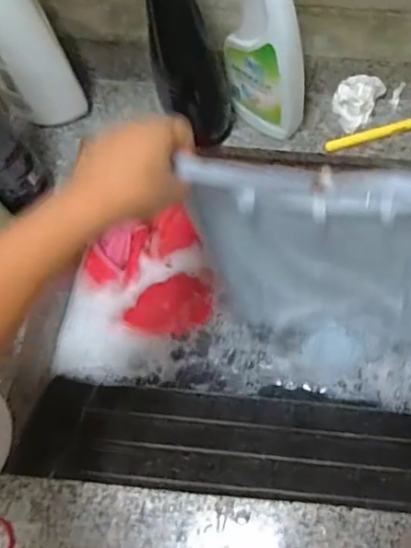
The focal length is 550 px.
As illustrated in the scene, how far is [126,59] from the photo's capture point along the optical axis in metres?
0.709

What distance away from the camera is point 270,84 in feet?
1.967

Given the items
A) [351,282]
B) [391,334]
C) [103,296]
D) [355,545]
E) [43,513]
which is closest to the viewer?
[355,545]

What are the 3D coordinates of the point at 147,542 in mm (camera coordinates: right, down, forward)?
(-50, 241, 496)

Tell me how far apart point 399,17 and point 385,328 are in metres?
0.341

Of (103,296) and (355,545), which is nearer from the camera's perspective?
(355,545)

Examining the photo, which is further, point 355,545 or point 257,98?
point 257,98

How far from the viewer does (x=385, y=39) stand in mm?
595

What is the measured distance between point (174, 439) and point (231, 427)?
0.062 metres

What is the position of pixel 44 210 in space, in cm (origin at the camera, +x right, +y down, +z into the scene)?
(-9.3, -3.7, 34.9)

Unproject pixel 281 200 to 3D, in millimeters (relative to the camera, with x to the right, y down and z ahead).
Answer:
(63, -59, 442)

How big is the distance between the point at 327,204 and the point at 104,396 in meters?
0.357

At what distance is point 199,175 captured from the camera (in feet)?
1.410

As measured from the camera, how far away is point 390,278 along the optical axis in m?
0.557

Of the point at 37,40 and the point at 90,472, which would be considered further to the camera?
the point at 37,40

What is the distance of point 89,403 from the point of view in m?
0.637

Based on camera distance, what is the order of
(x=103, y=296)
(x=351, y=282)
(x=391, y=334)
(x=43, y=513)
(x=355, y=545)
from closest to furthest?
(x=355, y=545), (x=43, y=513), (x=351, y=282), (x=391, y=334), (x=103, y=296)

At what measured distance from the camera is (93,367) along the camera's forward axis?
66.6 centimetres

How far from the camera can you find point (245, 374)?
64.9 cm

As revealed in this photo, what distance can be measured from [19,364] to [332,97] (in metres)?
0.476

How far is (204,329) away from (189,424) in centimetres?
12.2

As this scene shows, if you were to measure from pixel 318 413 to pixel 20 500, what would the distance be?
0.311 m

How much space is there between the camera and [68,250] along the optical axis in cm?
34.9
